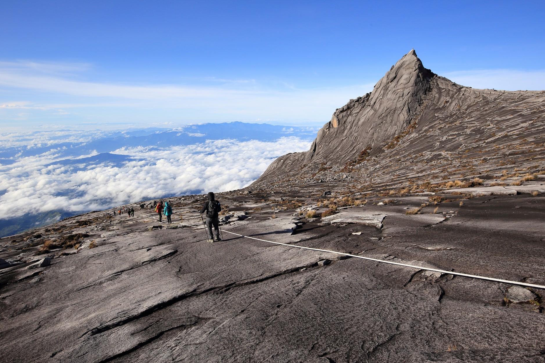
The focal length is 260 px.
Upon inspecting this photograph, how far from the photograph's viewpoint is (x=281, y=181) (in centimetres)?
6998

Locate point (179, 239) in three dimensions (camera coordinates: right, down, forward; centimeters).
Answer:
(-505, 315, 1434)

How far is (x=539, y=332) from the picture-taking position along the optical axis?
14.2 feet

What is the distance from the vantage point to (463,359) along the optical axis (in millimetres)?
4034

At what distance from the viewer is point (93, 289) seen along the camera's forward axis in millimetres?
9093

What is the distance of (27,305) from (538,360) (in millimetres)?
12588

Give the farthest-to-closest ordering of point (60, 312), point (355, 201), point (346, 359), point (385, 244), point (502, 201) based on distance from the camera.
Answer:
point (355, 201), point (502, 201), point (385, 244), point (60, 312), point (346, 359)

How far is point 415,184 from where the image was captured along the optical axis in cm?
2785

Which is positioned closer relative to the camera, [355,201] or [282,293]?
[282,293]

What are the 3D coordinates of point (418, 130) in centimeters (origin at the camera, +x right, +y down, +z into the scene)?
(3294, -1140, 5953)

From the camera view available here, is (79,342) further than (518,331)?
Yes

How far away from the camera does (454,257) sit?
7.97 m

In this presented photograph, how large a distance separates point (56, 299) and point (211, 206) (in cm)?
664

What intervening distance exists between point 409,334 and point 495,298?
2437 mm

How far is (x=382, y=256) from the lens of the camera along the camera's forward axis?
8.77 metres

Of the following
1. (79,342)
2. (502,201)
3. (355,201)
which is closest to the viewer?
(79,342)

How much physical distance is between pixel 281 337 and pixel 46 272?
453 inches

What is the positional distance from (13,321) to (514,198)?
72.2 feet

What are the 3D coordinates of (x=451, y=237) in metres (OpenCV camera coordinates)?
(6.71, 2.10, 9.86)

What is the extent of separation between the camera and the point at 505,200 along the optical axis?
1445cm

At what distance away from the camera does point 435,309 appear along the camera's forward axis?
218 inches

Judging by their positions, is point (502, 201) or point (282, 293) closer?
point (282, 293)

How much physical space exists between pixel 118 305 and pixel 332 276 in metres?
6.06
